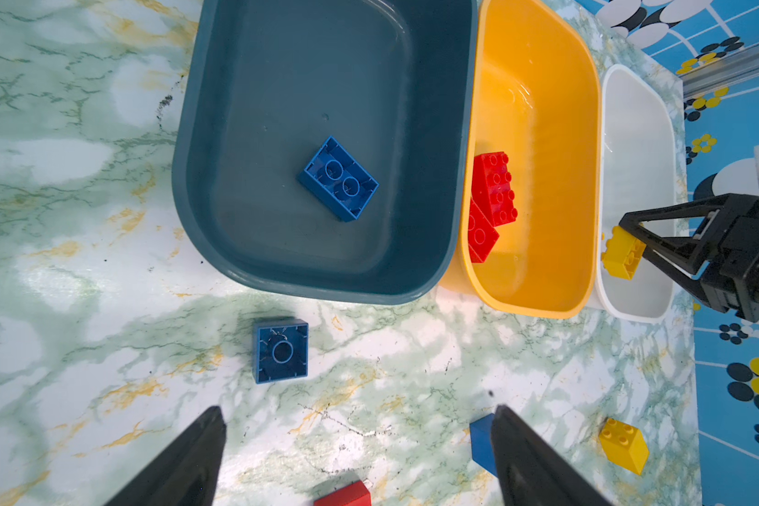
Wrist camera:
- Quick check: is the blue lego at pixel x=332, y=177 too wide for fingers that open to 120 mm?
- No.
- Across the image, toward the blue lego at pixel x=332, y=177, which way does the small square blue brick at pixel x=481, y=428 need to go? Left or right?
- Left.
- Ignoring left and right, is the small square blue brick at pixel x=481, y=428 up or down from the blue lego at pixel x=332, y=177 in the picture?
- Down.
